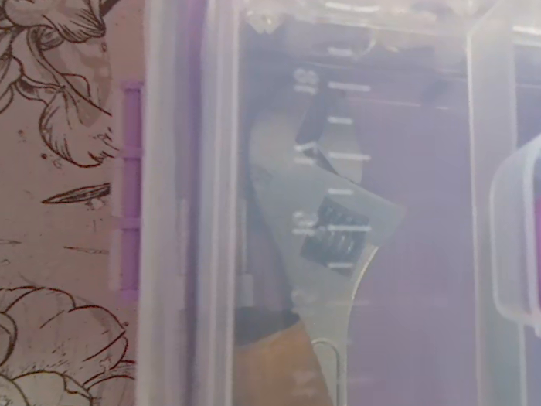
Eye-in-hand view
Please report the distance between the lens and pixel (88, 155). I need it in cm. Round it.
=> About 19cm from the camera.
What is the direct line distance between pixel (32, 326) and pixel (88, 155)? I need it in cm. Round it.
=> Estimated: 5cm.
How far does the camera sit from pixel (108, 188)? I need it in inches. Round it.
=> I'd estimate 8in.
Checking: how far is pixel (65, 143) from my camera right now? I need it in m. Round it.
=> It's roughly 0.19m from the lens.
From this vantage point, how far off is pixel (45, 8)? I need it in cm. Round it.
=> The depth is 20cm.
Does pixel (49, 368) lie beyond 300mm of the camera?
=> No
